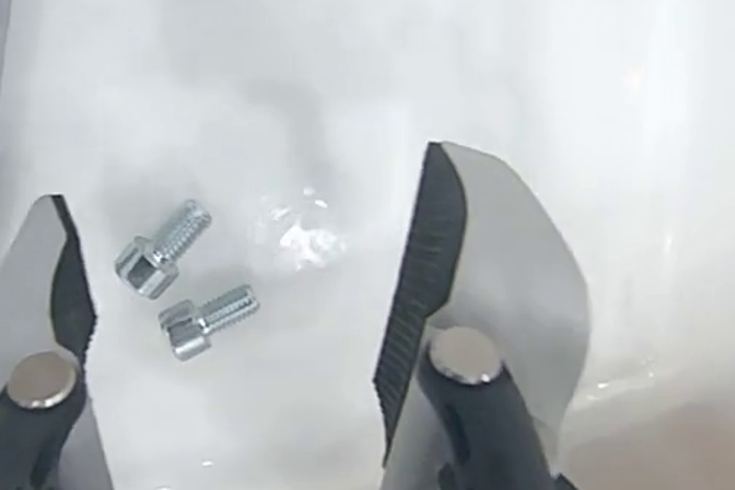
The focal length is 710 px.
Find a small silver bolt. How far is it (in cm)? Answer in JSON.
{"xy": [191, 327], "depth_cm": 16.9}
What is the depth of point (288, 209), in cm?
16.0
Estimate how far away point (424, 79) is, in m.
0.15
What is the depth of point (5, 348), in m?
0.09
